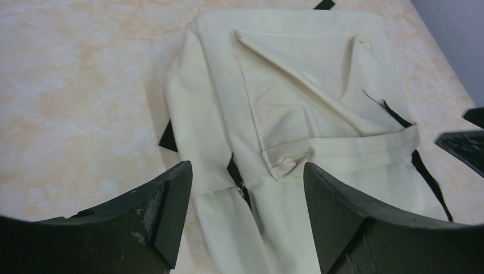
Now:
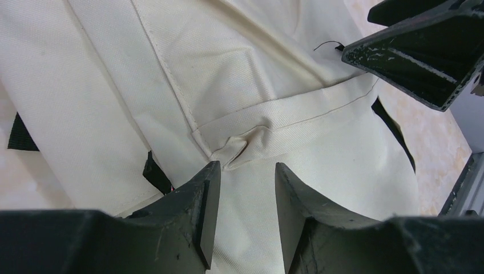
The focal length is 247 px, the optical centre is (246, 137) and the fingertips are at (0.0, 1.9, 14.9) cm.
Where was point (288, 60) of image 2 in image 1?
[334, 115]
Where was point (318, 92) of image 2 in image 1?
[353, 139]
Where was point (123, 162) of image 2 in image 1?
[215, 160]
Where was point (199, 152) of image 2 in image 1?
[263, 165]
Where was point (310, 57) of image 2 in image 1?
[352, 115]
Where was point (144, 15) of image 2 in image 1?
[247, 80]
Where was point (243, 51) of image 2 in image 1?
[301, 105]
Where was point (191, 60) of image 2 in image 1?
[268, 107]
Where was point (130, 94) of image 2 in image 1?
[230, 122]
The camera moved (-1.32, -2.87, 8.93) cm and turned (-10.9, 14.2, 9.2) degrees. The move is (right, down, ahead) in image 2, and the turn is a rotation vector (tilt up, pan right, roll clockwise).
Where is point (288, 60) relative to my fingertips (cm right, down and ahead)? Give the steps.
Match in image 1: (334, 115)
Lens distortion: small
Corrected for the turn = (334, 115) rotated by (10.9, -14.2, -9.2) degrees = (263, 60)
Shift in x = 263 - 288 = -25 px
Pixels from centre = 263 - 246 = 17 px
Depth = (focal length × move right - pixels from centre × move ahead) / shift = (247 × (-1.32) - 17 × 8.93) / (-25) = (-326.04 - 151.81) / (-25) = -477.85 / (-25) = 19.1 cm
Right of the camera = (x - centre x) × depth / focal length = (288 - 246) × 19.1 / 247 = 3.2 cm
Down from the camera = (y - centre y) × depth / focal length = (60 - 137) × 19.1 / 247 = -6.0 cm
Offset = (right, down, depth) - fingertips = (3.2, -6.0, 19.1) - (0.0, 1.9, 14.9) = (3.2, -7.9, 4.2) cm
Would closing now pinch that exact spot? no
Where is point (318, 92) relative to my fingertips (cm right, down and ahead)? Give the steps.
Match in image 1: (353, 139)
Lens distortion: small
Corrected for the turn = (353, 139) rotated by (10.9, -14.2, -9.2) degrees = (283, 81)
Shift in x = 283 - 318 = -35 px
Pixels from centre = 283 - 246 = 37 px
Depth = (focal length × move right - pixels from centre × move ahead) / shift = (247 × (-1.32) - 37 × 8.93) / (-35) = (-326.04 - 330.41) / (-35) = -656.45 / (-35) = 18.8 cm
Right of the camera = (x - centre x) × depth / focal length = (318 - 246) × 18.8 / 247 = 5.5 cm
Down from the camera = (y - centre y) × depth / focal length = (92 - 137) × 18.8 / 247 = -3.4 cm
Offset = (right, down, depth) - fingertips = (5.5, -3.4, 18.8) - (0.0, 1.9, 14.9) = (5.5, -5.3, 3.9) cm
Would closing now pinch that exact spot? no
